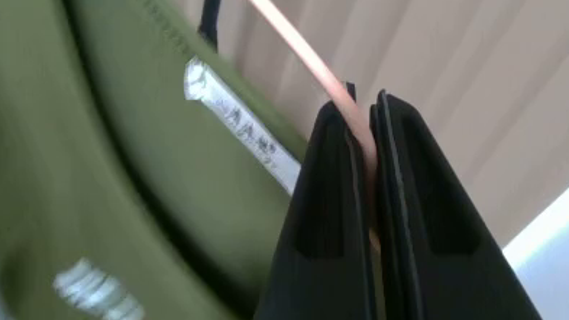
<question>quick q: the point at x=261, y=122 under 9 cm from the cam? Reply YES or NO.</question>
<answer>NO</answer>
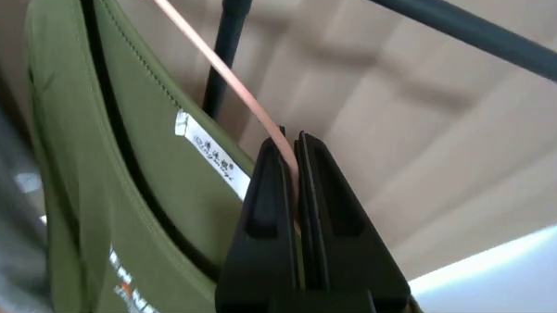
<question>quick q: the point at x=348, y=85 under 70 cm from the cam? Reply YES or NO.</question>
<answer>YES</answer>
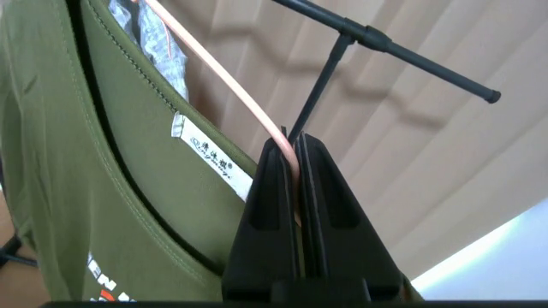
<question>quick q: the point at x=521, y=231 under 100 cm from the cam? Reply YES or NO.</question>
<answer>YES</answer>
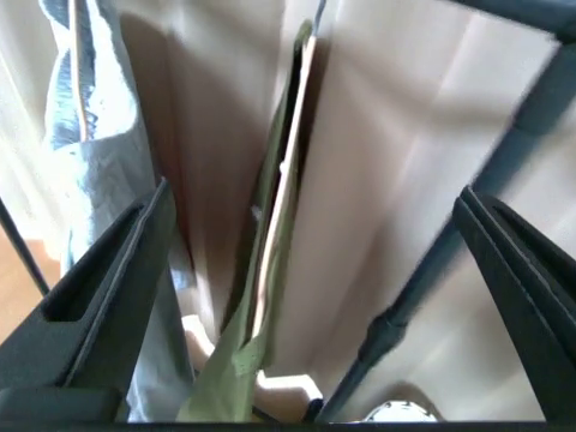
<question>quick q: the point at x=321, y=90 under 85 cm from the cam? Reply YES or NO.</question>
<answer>YES</answer>
